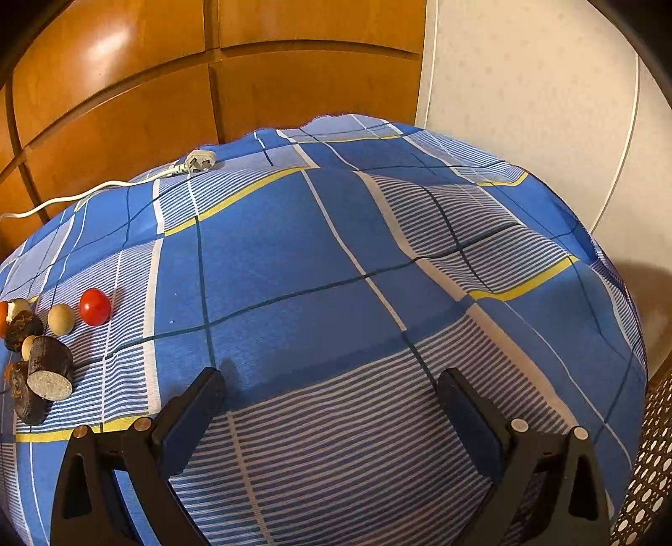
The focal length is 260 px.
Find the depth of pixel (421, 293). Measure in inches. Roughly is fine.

6 inches.

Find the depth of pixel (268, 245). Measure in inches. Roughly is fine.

7 inches.

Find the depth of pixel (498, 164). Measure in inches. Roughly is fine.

12 inches.

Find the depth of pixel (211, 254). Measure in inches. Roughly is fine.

6 inches.

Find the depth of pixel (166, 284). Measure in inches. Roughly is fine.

6 inches.

